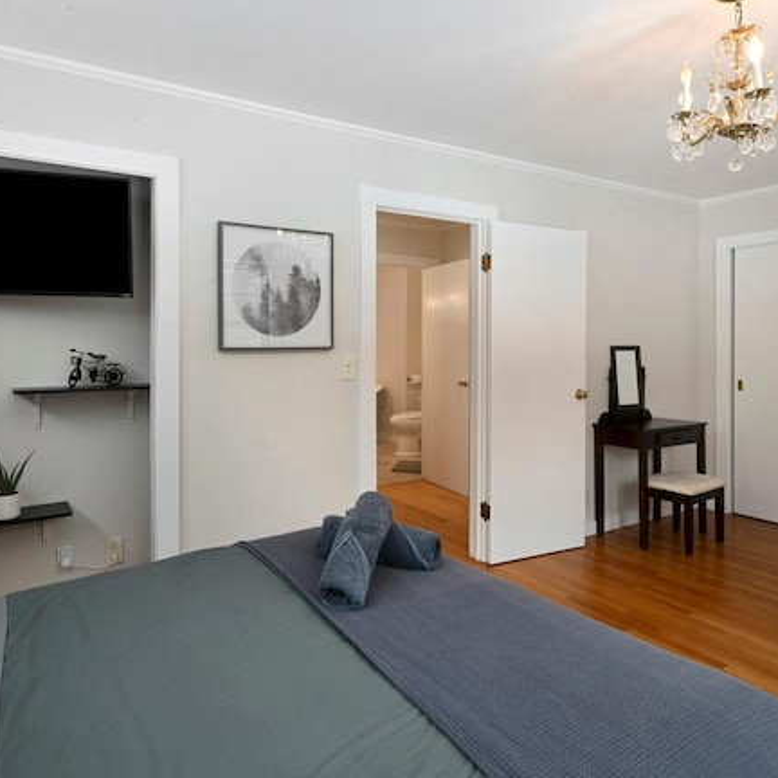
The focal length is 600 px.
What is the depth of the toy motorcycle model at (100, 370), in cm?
287.5
